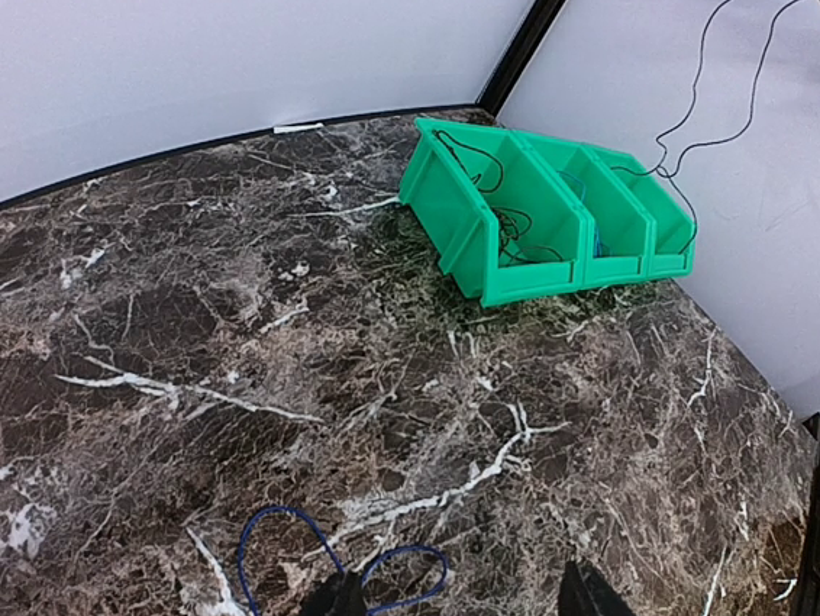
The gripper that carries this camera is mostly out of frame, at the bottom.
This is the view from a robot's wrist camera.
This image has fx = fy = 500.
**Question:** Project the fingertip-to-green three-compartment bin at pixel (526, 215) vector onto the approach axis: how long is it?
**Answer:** about 417 mm

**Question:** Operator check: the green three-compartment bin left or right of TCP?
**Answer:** right

